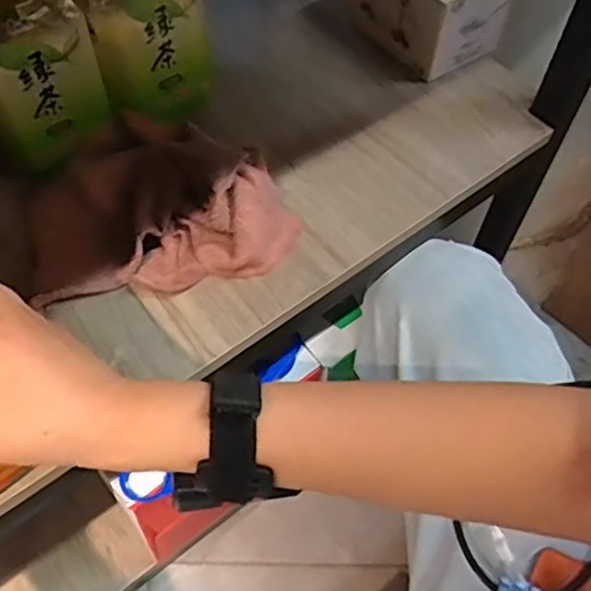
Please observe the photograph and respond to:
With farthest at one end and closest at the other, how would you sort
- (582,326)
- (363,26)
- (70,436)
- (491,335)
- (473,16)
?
(582,326), (363,26), (473,16), (491,335), (70,436)

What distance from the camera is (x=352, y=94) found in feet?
2.049

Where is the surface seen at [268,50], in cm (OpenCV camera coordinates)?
(-2.8, -25.0, 65.8)

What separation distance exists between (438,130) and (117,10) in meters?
0.289

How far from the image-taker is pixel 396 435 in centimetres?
29.5

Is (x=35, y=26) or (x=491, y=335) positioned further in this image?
(x=491, y=335)

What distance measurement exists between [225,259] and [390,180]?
6.42 inches

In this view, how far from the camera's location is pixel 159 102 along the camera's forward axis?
1.798ft

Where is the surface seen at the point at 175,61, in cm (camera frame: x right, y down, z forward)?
(-9.8, -19.2, 52.7)

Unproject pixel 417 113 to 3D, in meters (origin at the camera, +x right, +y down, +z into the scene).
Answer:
(0.111, -0.166, 0.595)

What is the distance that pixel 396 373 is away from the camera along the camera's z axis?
539 mm

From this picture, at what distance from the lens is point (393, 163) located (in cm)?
56.0

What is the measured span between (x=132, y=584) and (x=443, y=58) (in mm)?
629

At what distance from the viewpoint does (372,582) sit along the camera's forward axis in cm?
77.3

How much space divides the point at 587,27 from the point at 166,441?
1.531 feet

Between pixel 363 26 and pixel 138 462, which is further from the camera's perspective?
pixel 363 26

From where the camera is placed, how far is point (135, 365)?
45.4 cm

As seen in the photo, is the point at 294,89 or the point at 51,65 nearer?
the point at 51,65

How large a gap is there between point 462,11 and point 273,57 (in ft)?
0.631

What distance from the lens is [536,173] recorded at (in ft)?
2.211

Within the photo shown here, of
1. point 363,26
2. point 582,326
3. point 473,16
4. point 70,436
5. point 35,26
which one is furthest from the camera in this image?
point 582,326

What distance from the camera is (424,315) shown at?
53.4 centimetres

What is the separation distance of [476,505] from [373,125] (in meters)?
0.380
